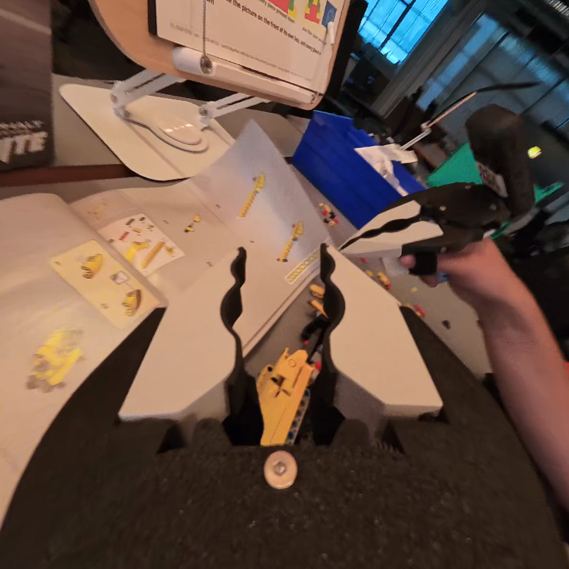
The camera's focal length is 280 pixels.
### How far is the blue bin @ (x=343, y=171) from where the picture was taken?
approx. 19.9 in

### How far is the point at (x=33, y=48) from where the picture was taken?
approx. 7.2 in

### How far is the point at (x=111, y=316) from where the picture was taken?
approx. 7.3 in

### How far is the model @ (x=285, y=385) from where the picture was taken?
approx. 7.7 in

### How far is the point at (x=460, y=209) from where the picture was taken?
approx. 10.9 in

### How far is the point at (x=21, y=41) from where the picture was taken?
approx. 6.9 in

